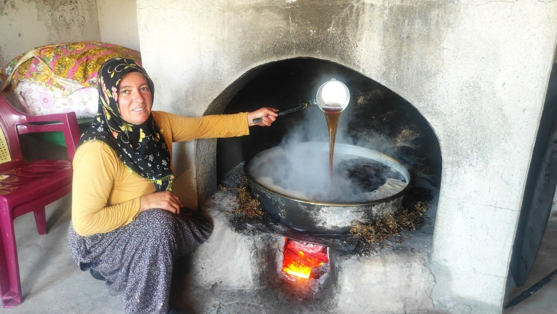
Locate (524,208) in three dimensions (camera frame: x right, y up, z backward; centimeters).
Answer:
(152, -32, -218)

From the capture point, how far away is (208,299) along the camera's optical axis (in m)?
2.17

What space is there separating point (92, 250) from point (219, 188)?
1.02 metres

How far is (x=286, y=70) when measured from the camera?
9.61 ft

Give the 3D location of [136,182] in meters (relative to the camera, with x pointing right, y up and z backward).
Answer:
(-0.78, -0.14, -1.92)

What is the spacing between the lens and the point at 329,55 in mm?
1887

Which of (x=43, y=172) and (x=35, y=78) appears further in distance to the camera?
(x=35, y=78)

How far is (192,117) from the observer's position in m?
2.22

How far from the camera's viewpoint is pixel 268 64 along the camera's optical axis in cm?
211

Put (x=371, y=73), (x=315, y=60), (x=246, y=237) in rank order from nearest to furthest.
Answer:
(x=371, y=73) < (x=246, y=237) < (x=315, y=60)

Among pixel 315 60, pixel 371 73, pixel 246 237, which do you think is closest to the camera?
pixel 371 73

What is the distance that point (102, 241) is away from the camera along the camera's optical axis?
194 cm

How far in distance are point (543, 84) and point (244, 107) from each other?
6.85ft

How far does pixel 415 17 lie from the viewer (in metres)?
1.65

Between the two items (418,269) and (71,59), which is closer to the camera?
(418,269)

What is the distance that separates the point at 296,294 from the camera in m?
2.22

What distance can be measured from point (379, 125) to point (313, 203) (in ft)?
4.12

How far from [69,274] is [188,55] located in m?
1.69

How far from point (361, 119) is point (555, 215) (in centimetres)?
199

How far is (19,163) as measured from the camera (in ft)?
8.66

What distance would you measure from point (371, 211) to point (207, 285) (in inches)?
45.3

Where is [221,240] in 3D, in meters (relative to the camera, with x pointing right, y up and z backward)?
(-0.37, -0.53, -2.27)

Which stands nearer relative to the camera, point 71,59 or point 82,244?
point 82,244
